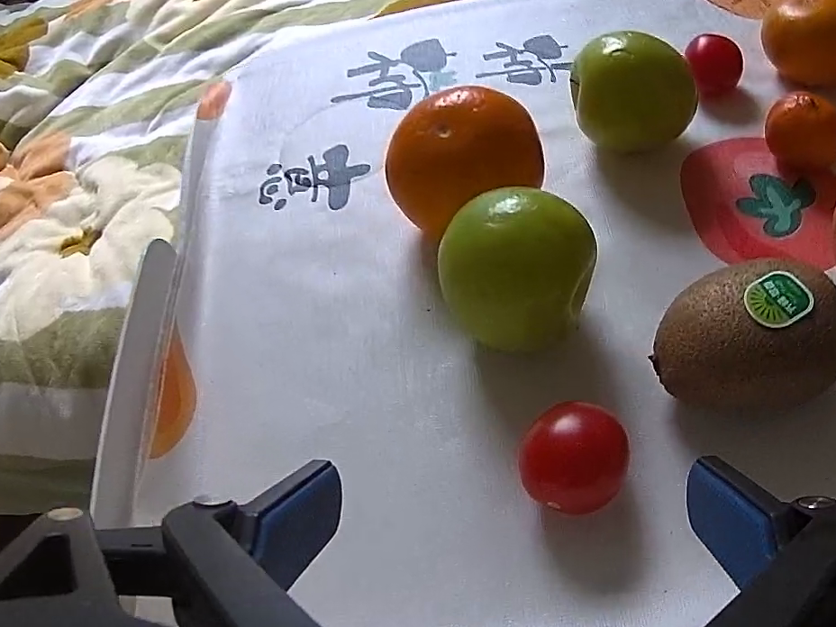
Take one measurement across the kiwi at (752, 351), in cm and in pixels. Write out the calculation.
Real size ≈ 4.7 cm
Opposite edges: (752, 260), (752, 412)
Size in pixels = 412 - 260 = 152 px
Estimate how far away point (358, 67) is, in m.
0.36
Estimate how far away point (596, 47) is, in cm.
26.3
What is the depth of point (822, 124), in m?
0.26
